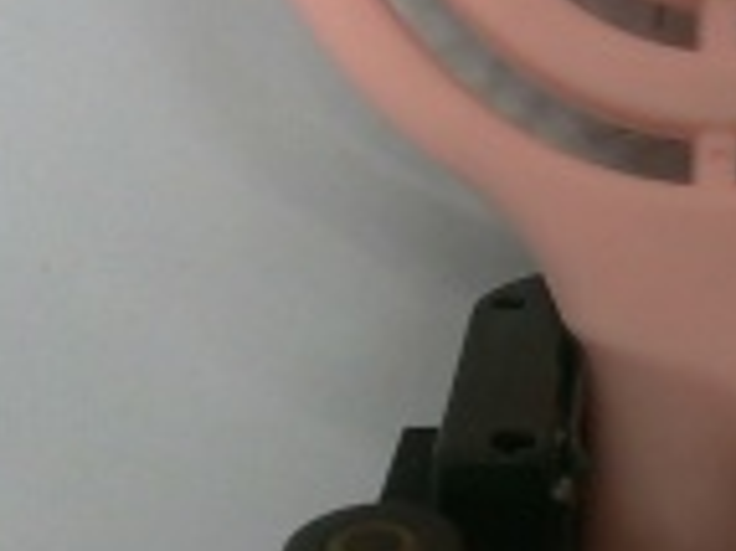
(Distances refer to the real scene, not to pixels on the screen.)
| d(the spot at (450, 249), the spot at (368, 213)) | 0.9 centimeters |
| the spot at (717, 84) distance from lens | 6.6 centimeters |
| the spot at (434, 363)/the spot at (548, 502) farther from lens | The spot at (434, 363) |
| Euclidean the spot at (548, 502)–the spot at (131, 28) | 6.9 centimeters |
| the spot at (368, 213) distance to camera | 11.0 centimeters |
